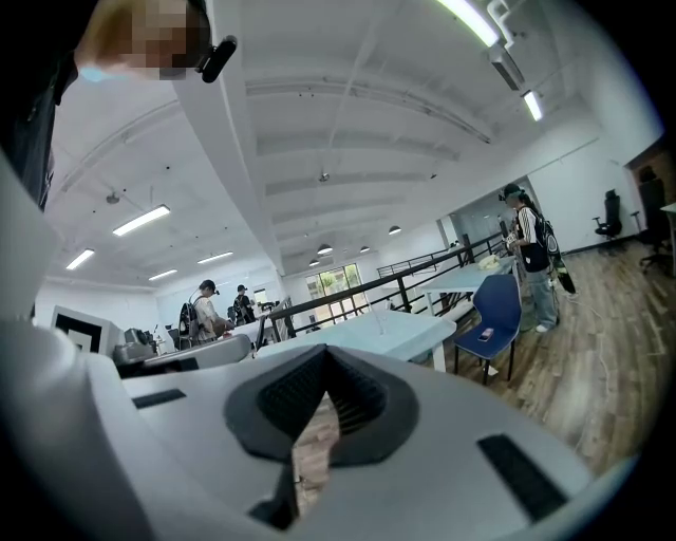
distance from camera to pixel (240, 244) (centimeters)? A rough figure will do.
Approx. 497 centimeters.

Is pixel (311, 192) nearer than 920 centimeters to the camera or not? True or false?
True.

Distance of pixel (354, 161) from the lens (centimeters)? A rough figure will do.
Approx. 318 centimeters.

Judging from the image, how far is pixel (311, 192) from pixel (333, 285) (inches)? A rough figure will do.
Approx. 162 inches.

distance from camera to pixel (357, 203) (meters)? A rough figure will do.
Approx. 5.26 meters.

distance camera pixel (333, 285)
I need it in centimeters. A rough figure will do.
Approx. 695 centimeters.

